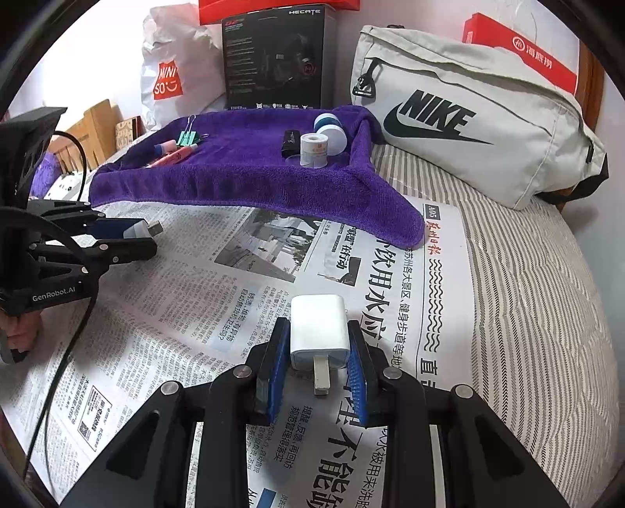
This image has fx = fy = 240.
Which is nearest the camera out of pixel (473, 92) and pixel (201, 347)?
(A) pixel (473, 92) (B) pixel (201, 347)
B
does the camera sit more than 6.8 inches from pixel (371, 386)
(A) Yes (B) No
B
Of the two, pixel (204, 213) and pixel (308, 360), which is closest to the camera?
(A) pixel (308, 360) (B) pixel (204, 213)
A
What's the distance to pixel (514, 246) from the camera position?
(A) 7.1 inches (B) 14.4 inches
A
Is pixel (447, 93) out past 3.8 inches from the camera?
(A) No (B) Yes
B
How long would a straight line from pixel (371, 386) to pixel (308, 360) be?
(A) 5.1 inches (B) 2.6 inches (C) 1.4 inches (D) 0.7 inches
C
Compute the norm of the vector from pixel (473, 92) to pixel (201, 347).
(A) 25.4 inches (B) 4.2 inches (C) 13.9 inches (D) 7.6 inches
C
